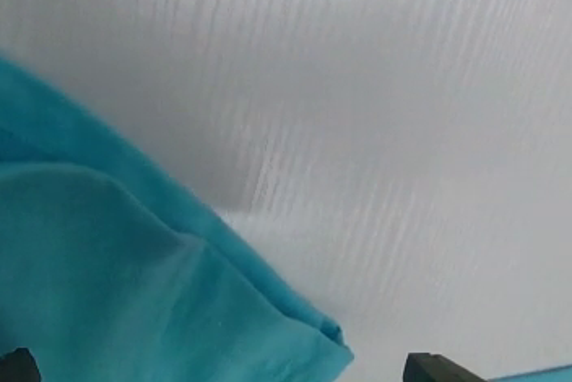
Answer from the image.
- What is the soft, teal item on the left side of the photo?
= A piece of cloth
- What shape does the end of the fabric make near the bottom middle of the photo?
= A pointed corner
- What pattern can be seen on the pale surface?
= It has faint, thin streaks or ridges running across it.
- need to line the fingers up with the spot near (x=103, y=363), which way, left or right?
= left
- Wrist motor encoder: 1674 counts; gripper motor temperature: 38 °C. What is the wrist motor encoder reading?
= The wrist motor encoder reads 1674 counts.
